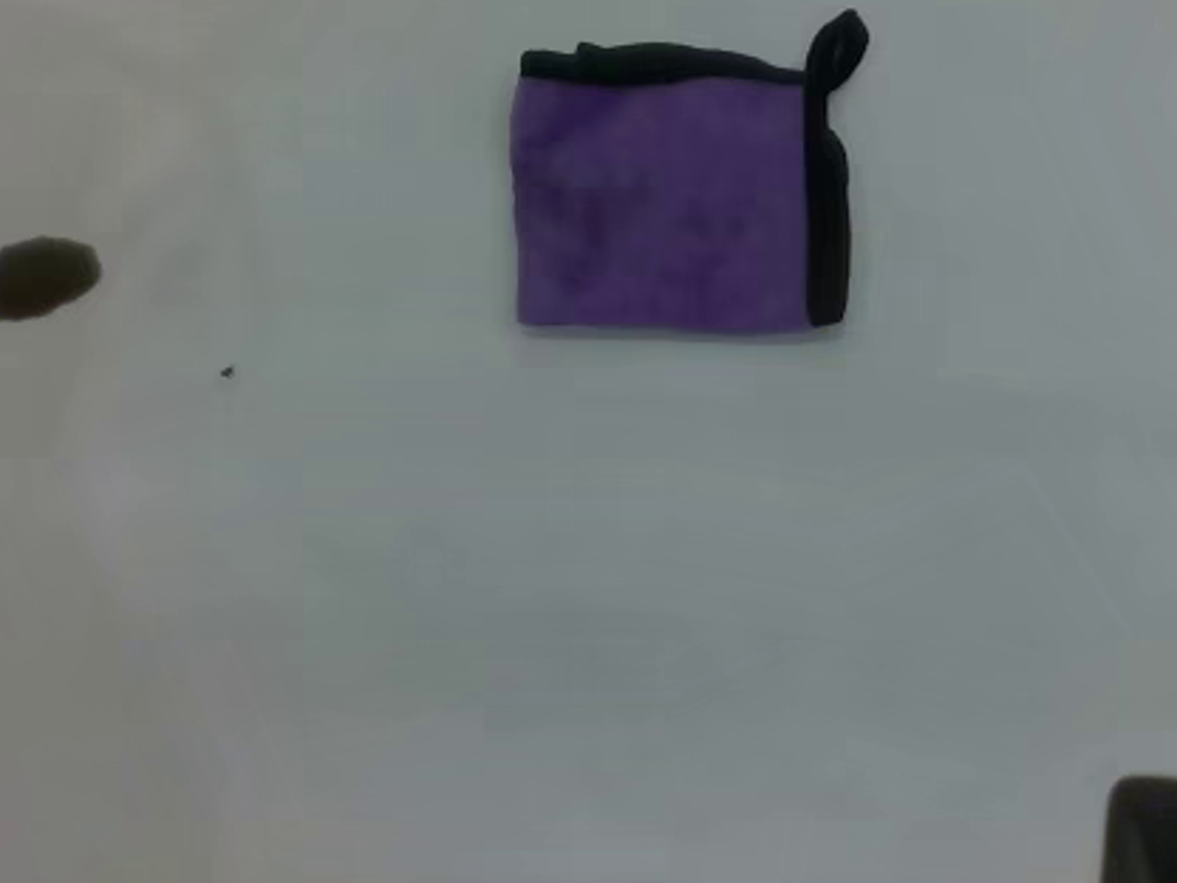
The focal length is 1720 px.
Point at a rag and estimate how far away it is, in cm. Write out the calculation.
Position in the image: (666, 202)
Endpoints: (513, 174), (847, 174)
Size in the image = 847 - 513 = 334 px
Real size ~ 11.8 cm
Distance = focal length * real size / size in the image = 1720 * 11.8 / 334 = 60.8 cm
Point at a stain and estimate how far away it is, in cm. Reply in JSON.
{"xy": [38, 278], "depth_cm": 60.5}
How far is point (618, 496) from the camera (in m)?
0.547
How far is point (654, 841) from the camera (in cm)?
48.8
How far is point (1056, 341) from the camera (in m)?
0.567
